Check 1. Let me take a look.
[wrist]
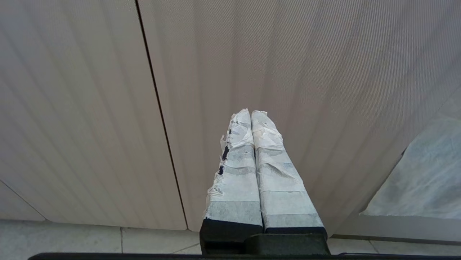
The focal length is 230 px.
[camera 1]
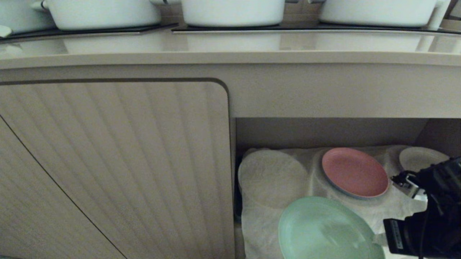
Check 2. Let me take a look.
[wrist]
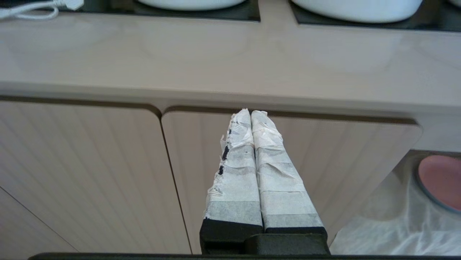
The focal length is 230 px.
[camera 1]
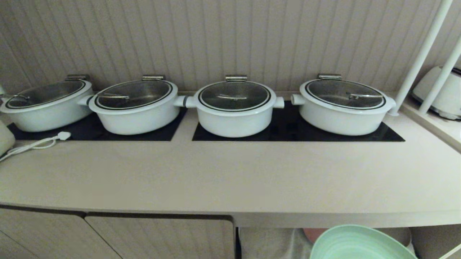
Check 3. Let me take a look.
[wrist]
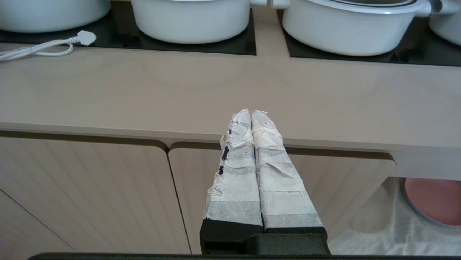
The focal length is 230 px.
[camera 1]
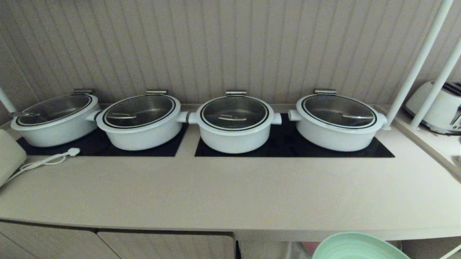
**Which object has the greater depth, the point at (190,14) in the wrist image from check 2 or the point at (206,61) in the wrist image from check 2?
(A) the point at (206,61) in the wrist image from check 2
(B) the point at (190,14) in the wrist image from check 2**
B

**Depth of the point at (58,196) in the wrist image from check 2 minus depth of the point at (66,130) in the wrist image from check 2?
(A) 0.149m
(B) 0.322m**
A

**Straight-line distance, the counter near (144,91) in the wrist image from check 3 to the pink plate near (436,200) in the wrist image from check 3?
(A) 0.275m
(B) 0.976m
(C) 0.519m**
B

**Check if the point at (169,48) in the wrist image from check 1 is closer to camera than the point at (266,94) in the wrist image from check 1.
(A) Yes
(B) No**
A

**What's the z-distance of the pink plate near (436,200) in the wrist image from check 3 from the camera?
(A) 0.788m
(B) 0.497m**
A

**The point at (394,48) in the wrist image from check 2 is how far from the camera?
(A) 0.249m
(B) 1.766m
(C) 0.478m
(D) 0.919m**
C

